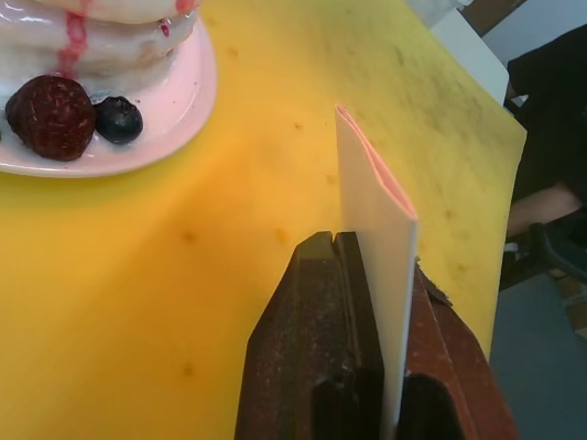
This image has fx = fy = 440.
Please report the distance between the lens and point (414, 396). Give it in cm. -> Estimated at 5.2 cm.
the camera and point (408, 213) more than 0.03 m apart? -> yep
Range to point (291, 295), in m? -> It's roughly 0.062 m from the lens.
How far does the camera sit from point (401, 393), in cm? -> Its depth is about 5.2 cm.
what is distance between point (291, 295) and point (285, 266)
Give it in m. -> That's roughly 0.013 m.
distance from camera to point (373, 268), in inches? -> I'd estimate 2.4 in.
